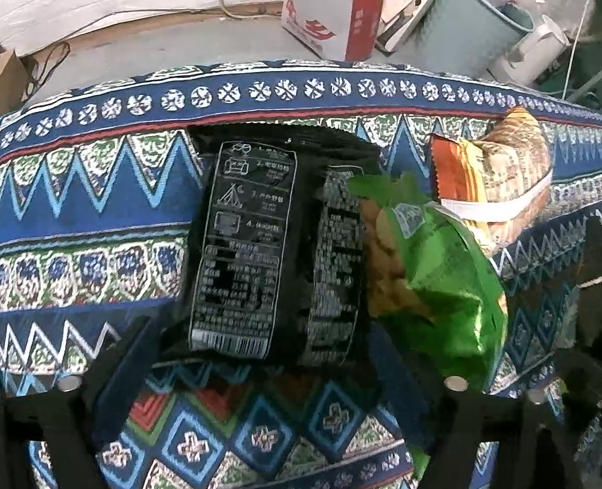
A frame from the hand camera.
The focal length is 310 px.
Input: What's the depth to point (x=59, y=26)? I need it in inches. Tell me briefly.
Output: Roughly 16.9 in from the viewpoint.
Input: What is the depth value of point (x=188, y=454)? I need it in inches. Tell me briefly.
Output: Roughly 4.5 in from the viewpoint.
Input: Need the camera-distance difference: point (x=281, y=39) minus point (x=288, y=368). I need it in inches. Tell me briefly.
Output: Point (x=281, y=39) sits 18.4 in further back.
